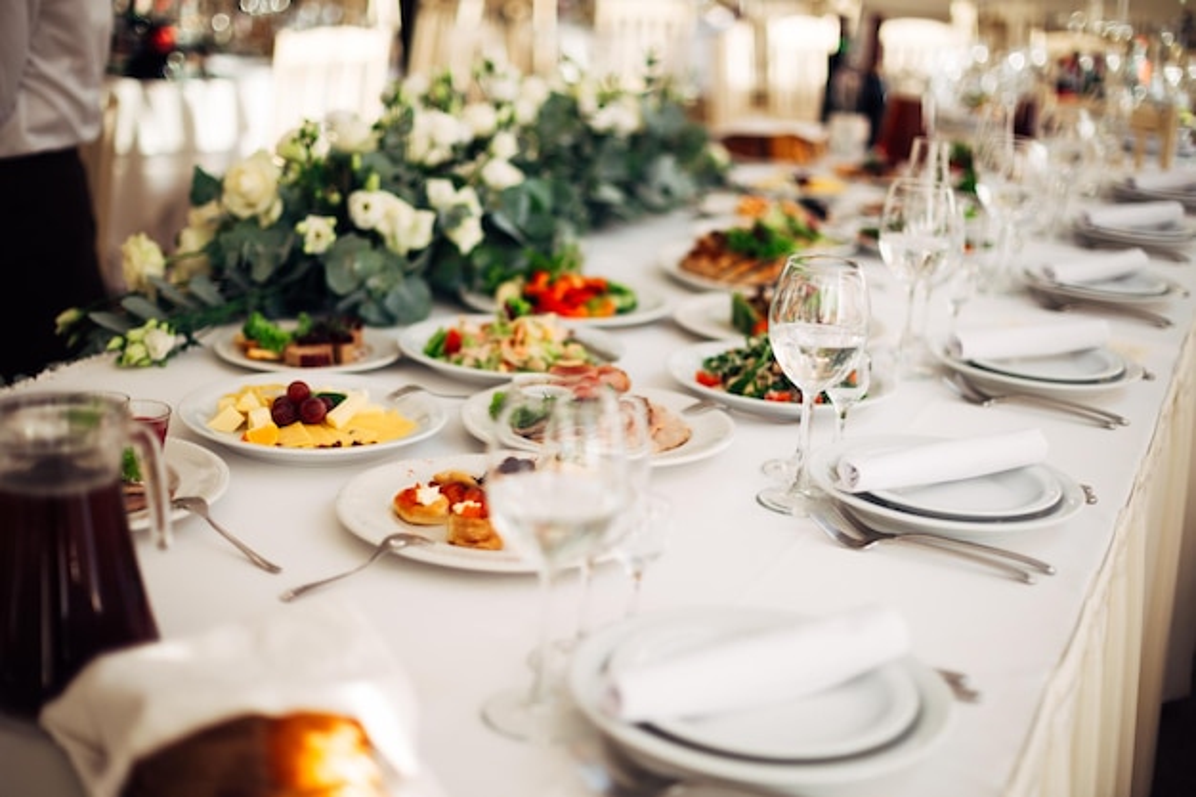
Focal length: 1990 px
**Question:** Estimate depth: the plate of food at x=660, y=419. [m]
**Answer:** 2.02 m.

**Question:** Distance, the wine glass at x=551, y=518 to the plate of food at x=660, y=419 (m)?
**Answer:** 0.68 m.

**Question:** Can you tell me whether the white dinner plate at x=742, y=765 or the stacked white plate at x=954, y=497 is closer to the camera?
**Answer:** The white dinner plate.

